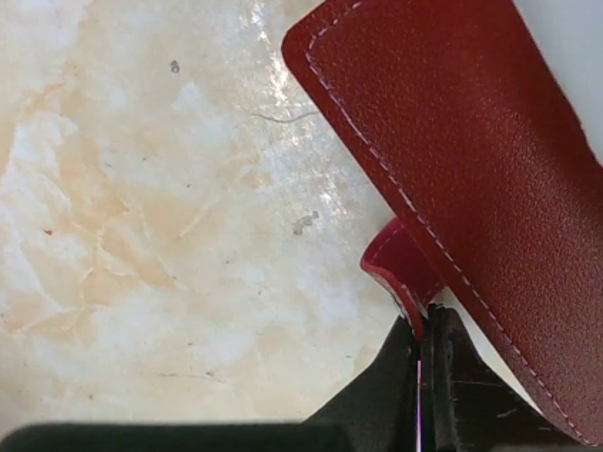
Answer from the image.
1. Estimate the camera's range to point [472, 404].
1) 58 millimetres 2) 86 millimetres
2)
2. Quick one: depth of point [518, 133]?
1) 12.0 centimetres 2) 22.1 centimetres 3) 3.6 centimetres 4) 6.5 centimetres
1)
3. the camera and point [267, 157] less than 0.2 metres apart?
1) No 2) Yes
2)
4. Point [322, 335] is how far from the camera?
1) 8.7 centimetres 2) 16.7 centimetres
2)
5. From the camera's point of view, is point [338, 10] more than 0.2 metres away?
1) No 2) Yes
1)
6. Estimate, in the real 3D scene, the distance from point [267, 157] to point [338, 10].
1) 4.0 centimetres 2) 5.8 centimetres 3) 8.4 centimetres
1)
